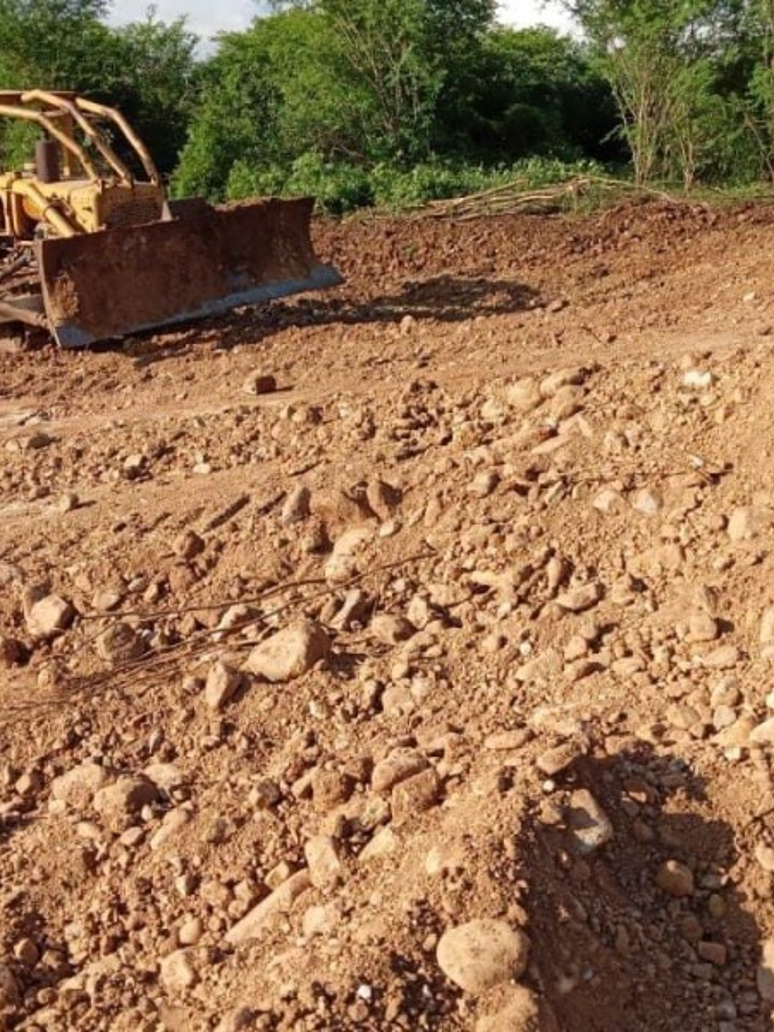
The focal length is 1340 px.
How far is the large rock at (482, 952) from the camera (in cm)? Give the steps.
Edges: (435, 955), (529, 955)
Real size ≈ 20.8 cm
Apparent size = 529 − 435 = 94 px
Depth = focal length × real size ÷ apparent size = 1340 × 20.8 ÷ 94 = 296.5 cm
